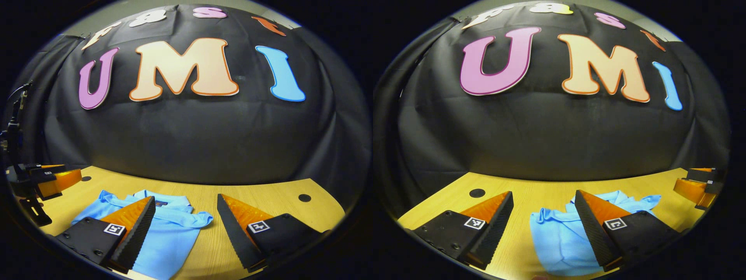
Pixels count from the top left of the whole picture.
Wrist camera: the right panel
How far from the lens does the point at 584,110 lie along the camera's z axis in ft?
1.170

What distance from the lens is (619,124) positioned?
37.3 cm

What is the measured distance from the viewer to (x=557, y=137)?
1.202 ft

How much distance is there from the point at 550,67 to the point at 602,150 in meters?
0.336

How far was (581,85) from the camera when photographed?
33.9 centimetres

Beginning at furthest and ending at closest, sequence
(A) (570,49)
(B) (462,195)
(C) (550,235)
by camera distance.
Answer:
(A) (570,49) → (B) (462,195) → (C) (550,235)

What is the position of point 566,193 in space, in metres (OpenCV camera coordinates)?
(0.022, 0.171, 0.323)

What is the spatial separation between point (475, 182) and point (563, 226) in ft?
1.055

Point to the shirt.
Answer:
(557, 237)

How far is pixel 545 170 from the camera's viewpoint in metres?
0.385

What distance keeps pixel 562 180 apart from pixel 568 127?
0.652 ft

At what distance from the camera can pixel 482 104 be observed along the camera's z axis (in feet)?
1.066

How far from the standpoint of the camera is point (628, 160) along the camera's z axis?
404mm

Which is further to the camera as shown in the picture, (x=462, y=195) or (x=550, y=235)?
(x=462, y=195)

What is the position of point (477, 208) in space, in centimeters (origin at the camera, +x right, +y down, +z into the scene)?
(-7.5, 7.4, 8.1)

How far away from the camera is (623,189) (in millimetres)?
331

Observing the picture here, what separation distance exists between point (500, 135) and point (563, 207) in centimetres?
29.2
